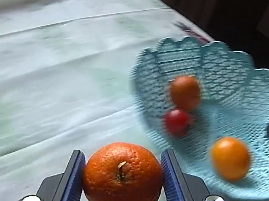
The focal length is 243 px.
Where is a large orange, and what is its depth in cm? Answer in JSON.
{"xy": [122, 180], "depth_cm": 9.6}
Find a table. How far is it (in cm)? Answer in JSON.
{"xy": [7, 71], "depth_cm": 26.3}
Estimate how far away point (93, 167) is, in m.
0.10
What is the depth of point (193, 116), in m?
0.27
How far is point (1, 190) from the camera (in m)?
0.17
